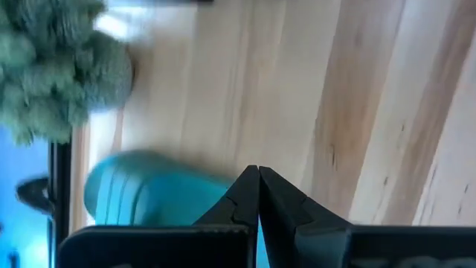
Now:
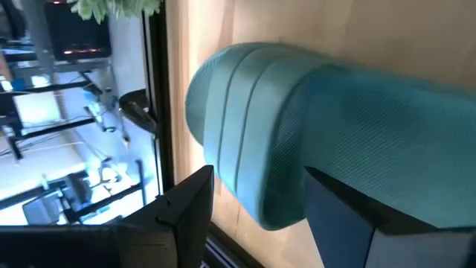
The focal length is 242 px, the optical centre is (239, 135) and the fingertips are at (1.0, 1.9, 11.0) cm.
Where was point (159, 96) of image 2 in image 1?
[61, 185]
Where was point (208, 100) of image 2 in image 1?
[100, 188]
